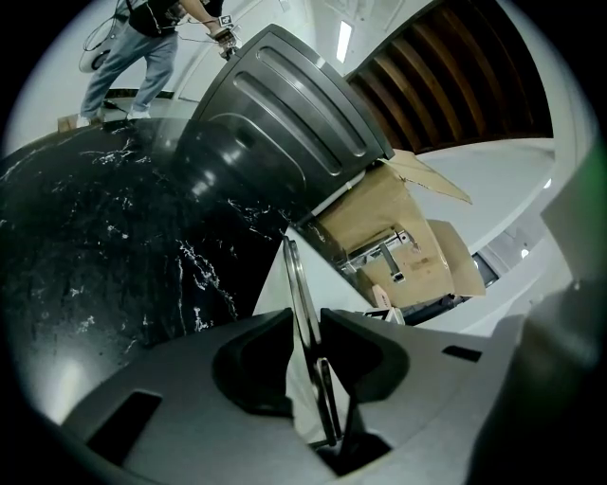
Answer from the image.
Q: which one closer to camera, the spot at pixel <274, 226> or the spot at pixel <290, 129>?
A: the spot at pixel <274, 226>
Q: which one closer to camera, the spot at pixel <269, 201> or the spot at pixel <385, 163>?
A: the spot at pixel <269, 201>
Q: which one closer to camera, the spot at pixel <335, 298> or the spot at pixel <377, 314>?
A: the spot at pixel <377, 314>
